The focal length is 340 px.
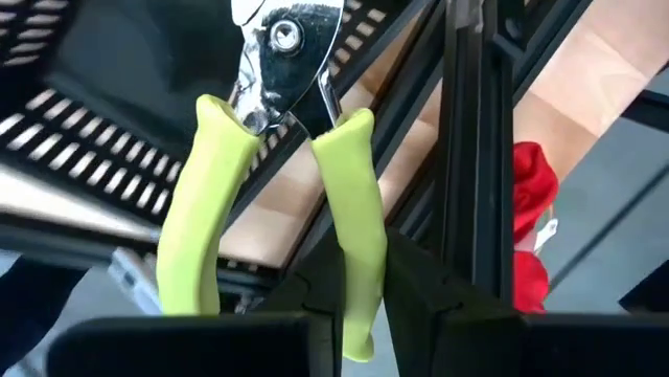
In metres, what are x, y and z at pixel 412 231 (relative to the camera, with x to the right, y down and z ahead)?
(0.053, 0.029, 0.227)

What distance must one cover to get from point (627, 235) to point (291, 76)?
1.293 feet

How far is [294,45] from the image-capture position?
74mm

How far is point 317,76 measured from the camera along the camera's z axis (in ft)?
0.25

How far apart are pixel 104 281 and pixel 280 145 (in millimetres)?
164

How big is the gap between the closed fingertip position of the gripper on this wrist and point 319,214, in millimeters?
124

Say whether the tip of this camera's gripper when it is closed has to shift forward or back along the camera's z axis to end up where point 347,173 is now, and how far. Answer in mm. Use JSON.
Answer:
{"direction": "back", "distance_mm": 28}

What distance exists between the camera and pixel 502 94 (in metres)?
0.13

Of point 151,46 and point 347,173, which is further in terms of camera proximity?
point 151,46

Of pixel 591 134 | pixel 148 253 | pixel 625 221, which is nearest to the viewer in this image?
pixel 148 253

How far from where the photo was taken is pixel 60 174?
0.13 m

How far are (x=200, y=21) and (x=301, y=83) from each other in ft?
0.36

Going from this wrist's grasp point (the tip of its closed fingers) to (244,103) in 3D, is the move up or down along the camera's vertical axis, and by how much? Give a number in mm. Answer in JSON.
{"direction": "up", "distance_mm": 38}

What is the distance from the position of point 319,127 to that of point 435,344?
0.05 m

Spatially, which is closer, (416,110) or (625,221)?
(416,110)

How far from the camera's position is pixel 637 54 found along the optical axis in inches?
8.52

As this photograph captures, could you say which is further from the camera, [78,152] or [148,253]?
[148,253]

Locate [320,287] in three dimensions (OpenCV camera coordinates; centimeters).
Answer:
(-0.3, 2.0, 6.8)

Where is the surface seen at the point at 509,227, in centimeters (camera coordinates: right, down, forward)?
(6.1, 1.4, 11.6)

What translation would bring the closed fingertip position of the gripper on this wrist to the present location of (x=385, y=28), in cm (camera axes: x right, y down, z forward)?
(1.0, -8.1, 2.5)

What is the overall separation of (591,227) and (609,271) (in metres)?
0.09

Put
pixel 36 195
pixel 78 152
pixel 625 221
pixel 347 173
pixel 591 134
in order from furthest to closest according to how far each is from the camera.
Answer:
1. pixel 625 221
2. pixel 591 134
3. pixel 36 195
4. pixel 78 152
5. pixel 347 173

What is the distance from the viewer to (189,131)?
0.18m

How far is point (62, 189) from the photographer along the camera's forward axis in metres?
0.13

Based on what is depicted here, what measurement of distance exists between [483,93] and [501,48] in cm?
2.0

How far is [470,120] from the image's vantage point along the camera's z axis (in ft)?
0.41

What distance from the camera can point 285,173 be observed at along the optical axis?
210 mm
